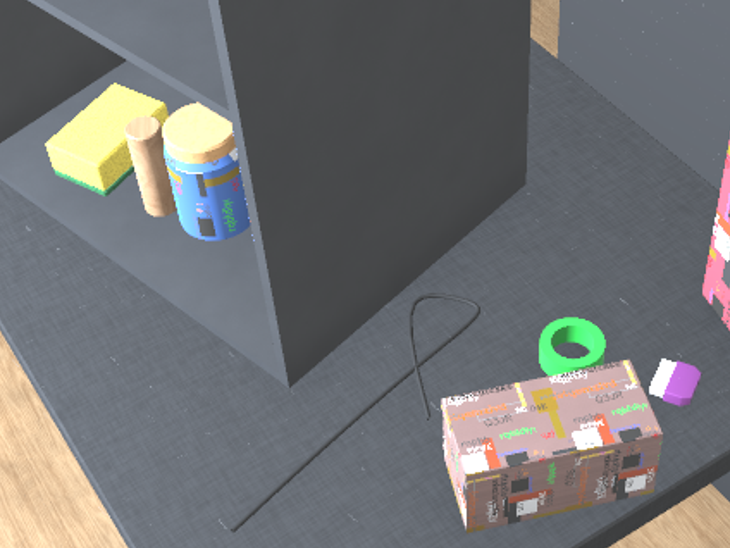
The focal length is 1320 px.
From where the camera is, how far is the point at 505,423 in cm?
86.8

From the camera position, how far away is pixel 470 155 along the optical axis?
1.03 metres

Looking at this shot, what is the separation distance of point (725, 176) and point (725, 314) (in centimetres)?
12.0

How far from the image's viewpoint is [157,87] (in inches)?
48.41

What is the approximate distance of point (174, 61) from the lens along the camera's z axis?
0.84 metres

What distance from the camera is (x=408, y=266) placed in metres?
1.04

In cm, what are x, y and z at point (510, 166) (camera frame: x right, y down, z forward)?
(11.9, -8.8, 108.5)

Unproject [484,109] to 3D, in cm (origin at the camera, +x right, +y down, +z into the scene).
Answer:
(9.1, -12.5, 101.0)

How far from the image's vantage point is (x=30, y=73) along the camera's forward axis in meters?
1.18

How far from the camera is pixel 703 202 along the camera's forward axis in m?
1.09

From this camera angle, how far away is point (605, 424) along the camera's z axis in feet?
2.83

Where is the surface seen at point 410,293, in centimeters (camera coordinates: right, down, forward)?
(3.6, 1.6, 104.6)

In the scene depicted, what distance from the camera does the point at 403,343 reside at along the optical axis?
1012 mm
